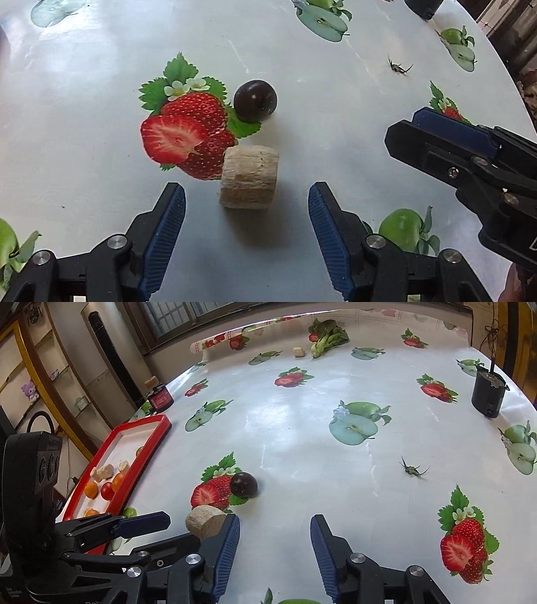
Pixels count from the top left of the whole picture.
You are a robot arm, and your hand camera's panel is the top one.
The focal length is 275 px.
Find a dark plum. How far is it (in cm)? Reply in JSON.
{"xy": [254, 100], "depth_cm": 16.6}
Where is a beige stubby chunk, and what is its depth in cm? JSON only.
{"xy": [250, 177], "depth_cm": 12.7}
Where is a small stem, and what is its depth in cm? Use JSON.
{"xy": [398, 68], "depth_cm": 25.8}
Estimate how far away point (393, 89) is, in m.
0.24
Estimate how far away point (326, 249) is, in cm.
8.8
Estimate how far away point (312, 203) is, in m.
0.11
